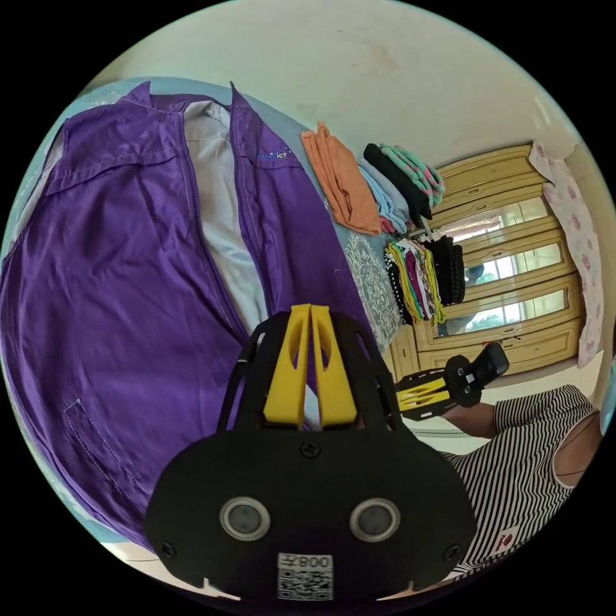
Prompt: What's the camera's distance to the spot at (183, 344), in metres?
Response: About 0.169 m

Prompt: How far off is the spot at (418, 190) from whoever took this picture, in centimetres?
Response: About 54.9 cm

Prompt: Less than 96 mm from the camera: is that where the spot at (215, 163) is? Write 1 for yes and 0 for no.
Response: 0

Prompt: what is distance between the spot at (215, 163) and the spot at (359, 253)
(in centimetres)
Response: About 46.7 cm

